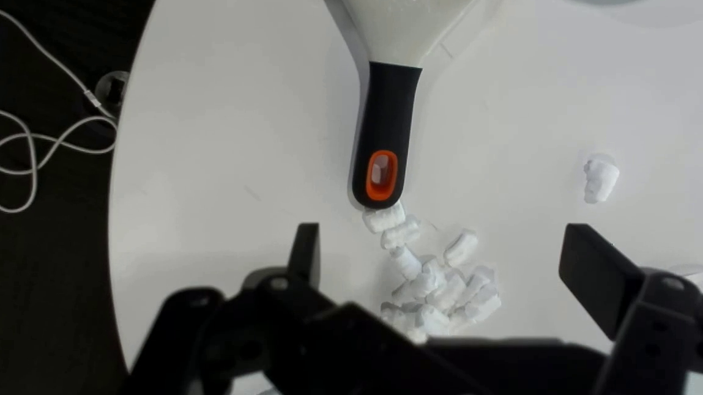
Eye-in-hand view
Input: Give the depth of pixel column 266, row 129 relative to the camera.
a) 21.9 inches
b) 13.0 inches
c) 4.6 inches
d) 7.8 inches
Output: b
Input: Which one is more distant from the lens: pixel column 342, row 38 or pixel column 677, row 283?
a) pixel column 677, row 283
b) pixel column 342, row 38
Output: b
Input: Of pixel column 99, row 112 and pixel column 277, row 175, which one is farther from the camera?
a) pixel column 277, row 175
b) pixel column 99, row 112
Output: b
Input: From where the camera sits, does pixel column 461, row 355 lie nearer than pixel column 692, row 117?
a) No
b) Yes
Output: b
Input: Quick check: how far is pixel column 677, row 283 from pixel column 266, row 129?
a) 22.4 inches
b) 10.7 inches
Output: b
